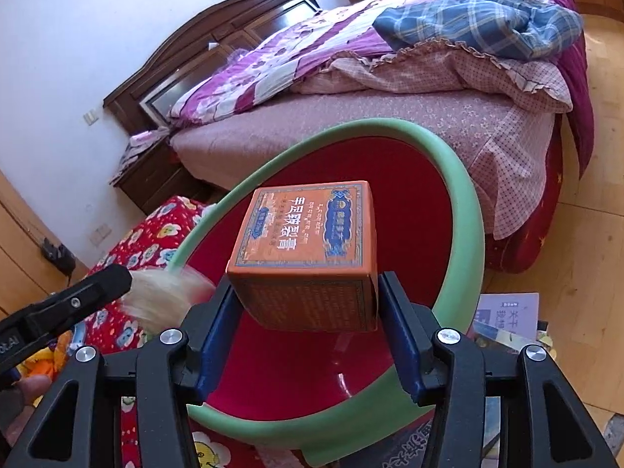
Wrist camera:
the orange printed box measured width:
0.049 meters
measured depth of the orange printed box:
0.099 meters
